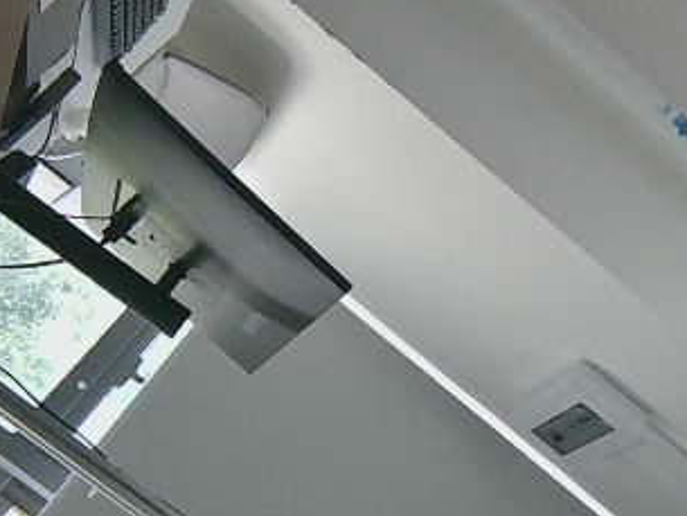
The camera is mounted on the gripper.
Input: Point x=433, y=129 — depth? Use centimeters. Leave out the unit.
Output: 242.2
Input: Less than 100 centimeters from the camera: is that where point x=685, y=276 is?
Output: no
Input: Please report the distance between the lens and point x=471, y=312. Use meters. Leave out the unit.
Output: 2.779
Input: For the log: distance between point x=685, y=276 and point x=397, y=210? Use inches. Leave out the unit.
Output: 28.6
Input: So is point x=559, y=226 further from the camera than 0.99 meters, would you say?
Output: yes
